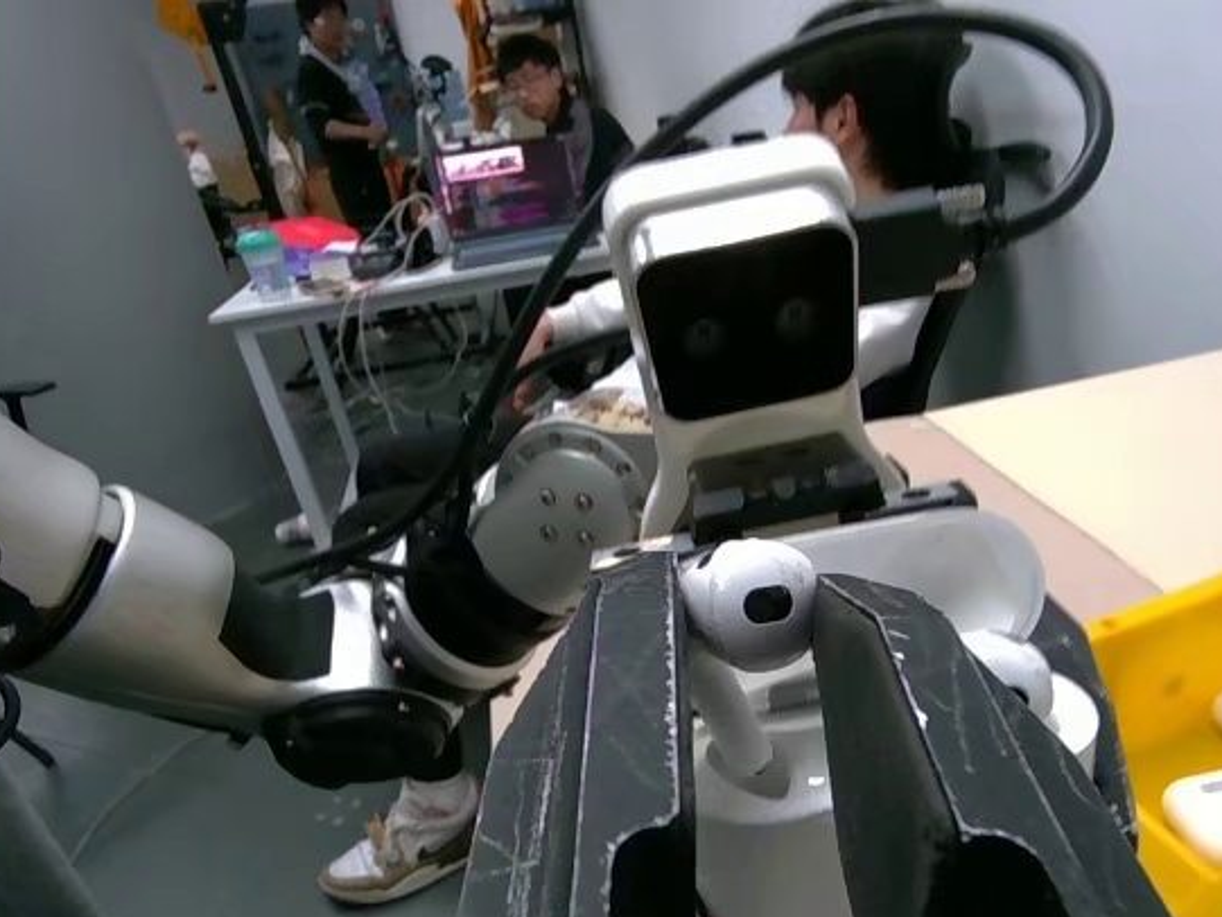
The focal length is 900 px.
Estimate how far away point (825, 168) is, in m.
0.16
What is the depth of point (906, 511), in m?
0.16
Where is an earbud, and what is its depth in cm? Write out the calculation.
Location: (751, 588)
Edge pixels: (748, 540), (748, 671)
Size in pixels = 671 − 540 = 131 px
True size ≈ 1.5 cm
Depth = focal length × true size ÷ size in pixels = 900 × 1.5 ÷ 131 = 10.3 cm
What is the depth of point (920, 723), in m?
0.07
